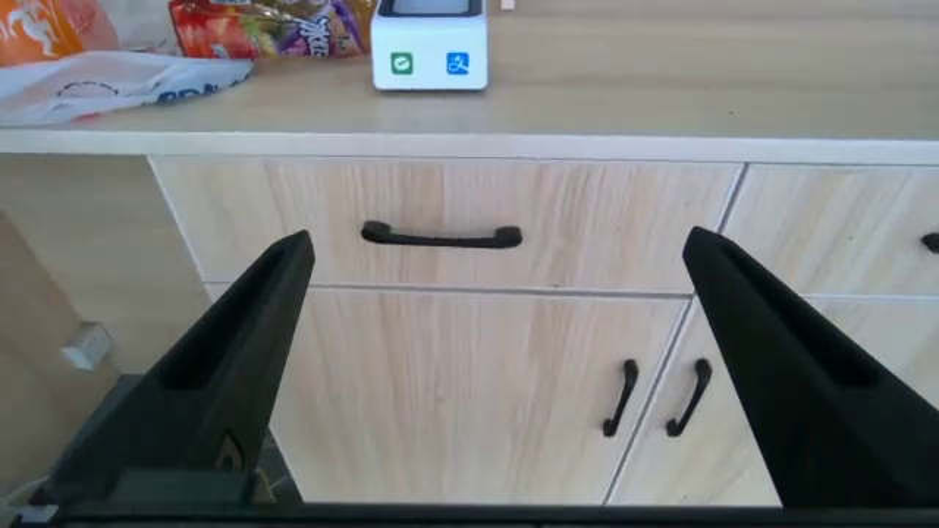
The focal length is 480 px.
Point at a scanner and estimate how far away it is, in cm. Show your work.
Location: (429, 44)
Endpoints: (371, 46), (487, 46)
Size in pixels = 487 − 371 = 116 px
Physical size ≈ 9.5 cm
Depth = focal length × physical size / size in pixels = 480 × 9.5 / 116 = 39.3 cm
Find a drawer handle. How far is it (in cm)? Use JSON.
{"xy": [440, 238], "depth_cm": 41.9}
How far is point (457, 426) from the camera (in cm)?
61.8
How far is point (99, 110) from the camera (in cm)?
37.2
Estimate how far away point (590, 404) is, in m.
0.590
